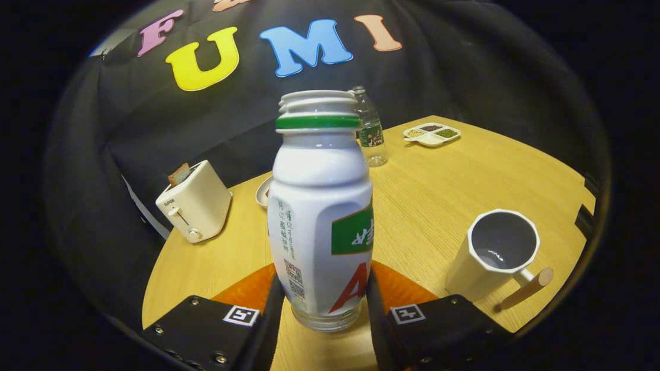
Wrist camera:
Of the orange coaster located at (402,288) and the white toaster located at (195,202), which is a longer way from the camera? white toaster
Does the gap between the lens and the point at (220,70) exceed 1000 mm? no
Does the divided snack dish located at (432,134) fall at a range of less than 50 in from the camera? yes
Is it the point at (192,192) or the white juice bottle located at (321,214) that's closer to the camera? white juice bottle located at (321,214)
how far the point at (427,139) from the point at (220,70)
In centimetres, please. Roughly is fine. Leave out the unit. 81
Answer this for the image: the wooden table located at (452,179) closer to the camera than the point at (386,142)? yes
